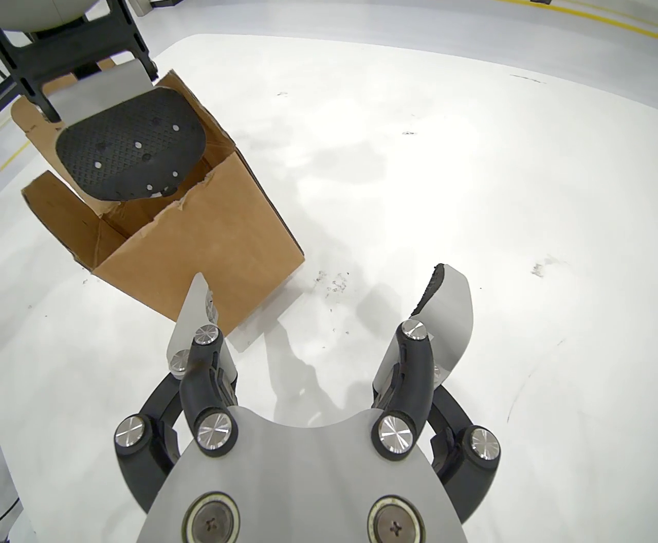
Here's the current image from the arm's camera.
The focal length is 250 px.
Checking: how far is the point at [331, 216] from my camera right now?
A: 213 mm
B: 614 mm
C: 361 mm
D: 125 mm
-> A
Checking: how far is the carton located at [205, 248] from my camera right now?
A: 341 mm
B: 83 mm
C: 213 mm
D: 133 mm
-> D
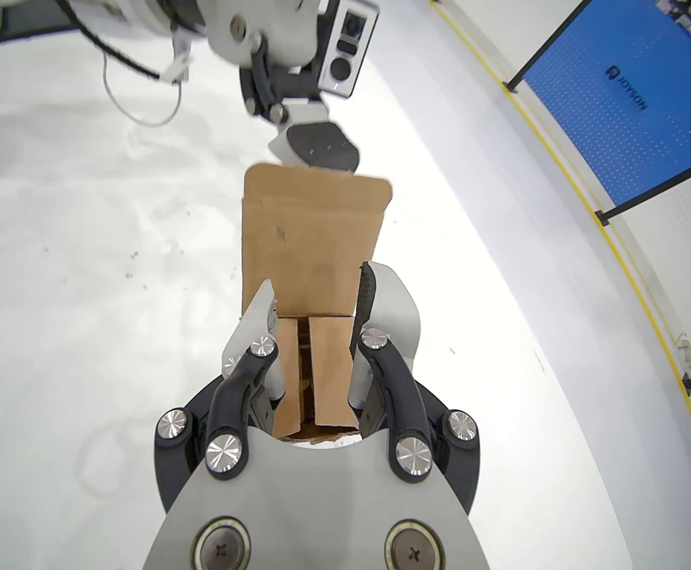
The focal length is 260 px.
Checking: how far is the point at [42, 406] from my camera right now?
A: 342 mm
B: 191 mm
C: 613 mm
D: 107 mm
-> B
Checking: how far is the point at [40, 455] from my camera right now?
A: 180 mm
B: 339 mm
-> A
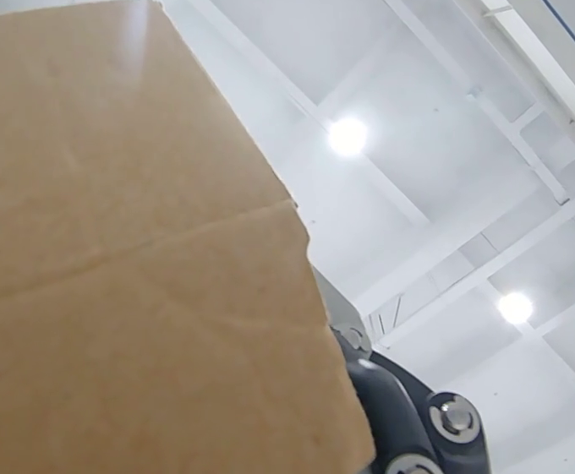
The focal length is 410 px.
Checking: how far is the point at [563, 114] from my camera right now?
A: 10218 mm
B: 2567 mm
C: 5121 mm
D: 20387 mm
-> C
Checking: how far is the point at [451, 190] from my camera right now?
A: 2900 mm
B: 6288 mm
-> B
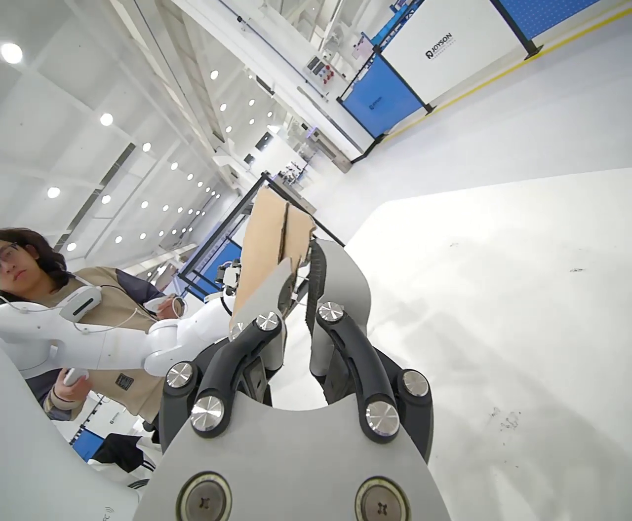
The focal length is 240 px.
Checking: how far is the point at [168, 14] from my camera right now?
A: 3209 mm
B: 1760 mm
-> A
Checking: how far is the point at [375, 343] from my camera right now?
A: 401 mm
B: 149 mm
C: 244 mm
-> A
